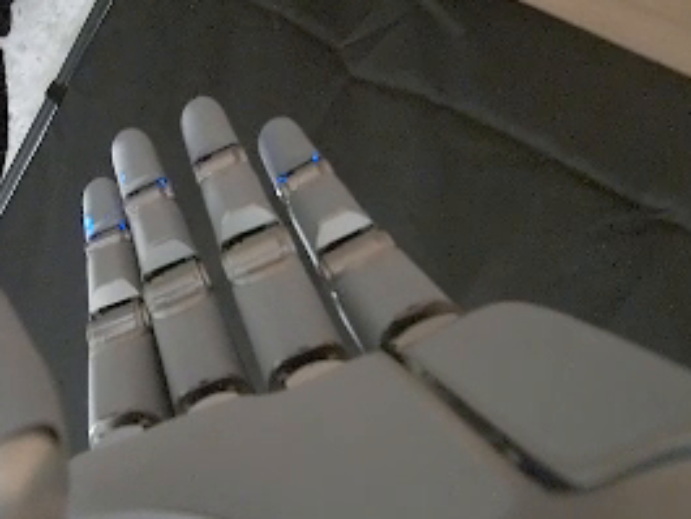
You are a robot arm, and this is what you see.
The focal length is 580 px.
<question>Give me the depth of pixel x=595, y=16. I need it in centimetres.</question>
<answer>50.4 centimetres</answer>
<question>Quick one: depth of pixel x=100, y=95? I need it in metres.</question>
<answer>0.727 metres</answer>
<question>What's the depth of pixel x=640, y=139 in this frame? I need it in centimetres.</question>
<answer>51.0 centimetres</answer>
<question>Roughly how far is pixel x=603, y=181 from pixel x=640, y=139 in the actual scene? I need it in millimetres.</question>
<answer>34 millimetres</answer>
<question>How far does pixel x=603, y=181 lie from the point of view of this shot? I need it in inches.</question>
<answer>20.1 inches</answer>
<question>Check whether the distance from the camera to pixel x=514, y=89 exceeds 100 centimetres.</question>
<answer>No</answer>
